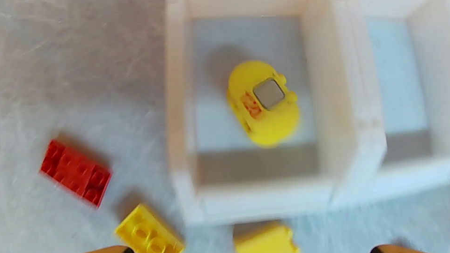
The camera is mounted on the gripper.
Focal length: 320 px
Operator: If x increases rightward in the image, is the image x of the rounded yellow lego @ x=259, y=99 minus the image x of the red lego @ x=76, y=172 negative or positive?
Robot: Positive
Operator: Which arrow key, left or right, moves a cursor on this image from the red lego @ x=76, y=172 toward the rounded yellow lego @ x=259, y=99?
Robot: Right
